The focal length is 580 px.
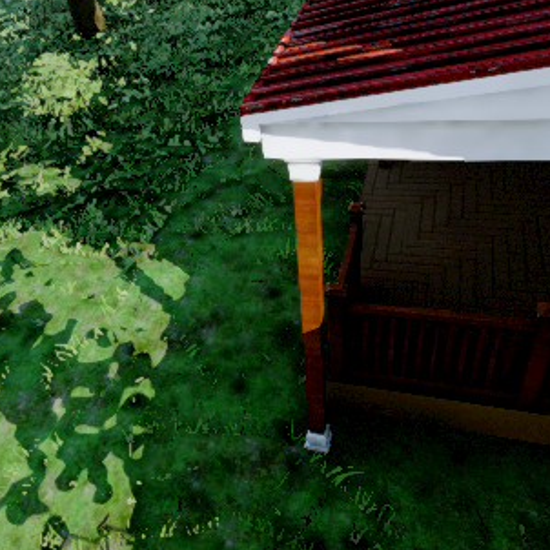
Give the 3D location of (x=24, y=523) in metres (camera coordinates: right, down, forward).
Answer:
(-2.19, 2.18, 4.73)

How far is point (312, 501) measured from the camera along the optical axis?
4.86 meters

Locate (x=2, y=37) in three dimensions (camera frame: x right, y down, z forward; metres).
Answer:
(-8.20, -7.17, 16.49)

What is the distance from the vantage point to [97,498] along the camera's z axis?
16.1ft

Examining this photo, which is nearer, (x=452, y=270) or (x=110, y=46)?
(x=452, y=270)

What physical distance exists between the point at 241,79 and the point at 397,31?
349 inches

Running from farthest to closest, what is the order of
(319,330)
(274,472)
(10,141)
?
(10,141), (274,472), (319,330)

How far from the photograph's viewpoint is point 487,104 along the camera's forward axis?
9.80ft

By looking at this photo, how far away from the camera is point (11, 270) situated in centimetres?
760

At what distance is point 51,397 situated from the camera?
5812 mm

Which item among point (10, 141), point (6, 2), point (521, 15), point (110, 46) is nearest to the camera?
point (521, 15)

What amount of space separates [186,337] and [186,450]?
1.46m

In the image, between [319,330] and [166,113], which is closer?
[319,330]

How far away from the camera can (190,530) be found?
15.3 feet

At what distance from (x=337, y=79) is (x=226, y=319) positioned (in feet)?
12.5

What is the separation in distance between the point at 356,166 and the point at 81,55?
8.93 meters

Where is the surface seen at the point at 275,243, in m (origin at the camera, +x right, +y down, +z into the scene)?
(-0.04, -0.40, 7.60)

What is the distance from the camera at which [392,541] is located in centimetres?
460

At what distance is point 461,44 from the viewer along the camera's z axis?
3171 mm

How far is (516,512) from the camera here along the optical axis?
4.77m

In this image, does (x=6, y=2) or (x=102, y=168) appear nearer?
(x=102, y=168)

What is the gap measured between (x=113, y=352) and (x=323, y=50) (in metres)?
4.00

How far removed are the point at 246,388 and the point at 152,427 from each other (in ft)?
3.30
